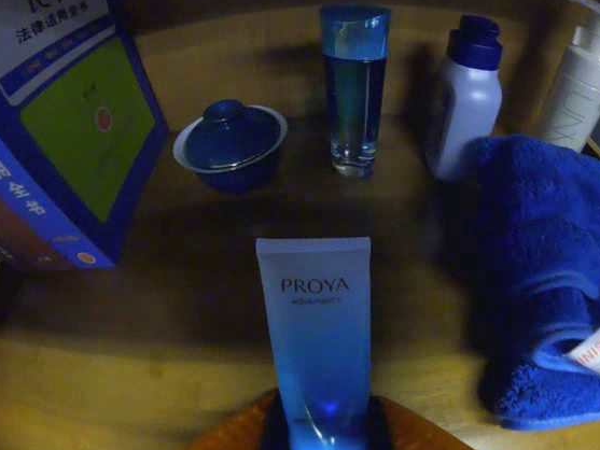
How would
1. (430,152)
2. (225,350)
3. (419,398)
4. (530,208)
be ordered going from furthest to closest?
(430,152) → (225,350) → (419,398) → (530,208)

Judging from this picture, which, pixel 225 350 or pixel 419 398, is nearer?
pixel 419 398

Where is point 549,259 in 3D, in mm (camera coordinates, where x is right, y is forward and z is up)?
(82, 95, -11)

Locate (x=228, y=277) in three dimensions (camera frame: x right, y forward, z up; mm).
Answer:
(-39, 189, -32)

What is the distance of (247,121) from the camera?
0.684 ft

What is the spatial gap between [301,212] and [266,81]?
0.134m

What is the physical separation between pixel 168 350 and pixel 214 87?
0.739ft

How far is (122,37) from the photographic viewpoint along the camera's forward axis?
8.52 inches

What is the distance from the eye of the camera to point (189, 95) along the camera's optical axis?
268mm

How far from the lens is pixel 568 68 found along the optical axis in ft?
0.522

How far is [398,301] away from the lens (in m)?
0.169

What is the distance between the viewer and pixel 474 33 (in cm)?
13.1

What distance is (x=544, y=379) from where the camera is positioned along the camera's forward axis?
0.099 meters

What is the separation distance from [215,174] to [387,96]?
15.8 cm

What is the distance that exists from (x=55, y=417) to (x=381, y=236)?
0.234 meters

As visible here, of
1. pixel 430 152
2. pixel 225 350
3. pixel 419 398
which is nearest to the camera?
pixel 419 398

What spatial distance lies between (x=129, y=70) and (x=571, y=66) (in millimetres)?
320

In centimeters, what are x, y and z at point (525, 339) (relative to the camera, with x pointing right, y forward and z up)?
(7.3, 9.2, -4.2)

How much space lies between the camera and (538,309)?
0.300 ft

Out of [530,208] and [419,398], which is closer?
[530,208]

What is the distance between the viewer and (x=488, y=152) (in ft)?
0.508

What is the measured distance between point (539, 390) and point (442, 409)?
4.8cm
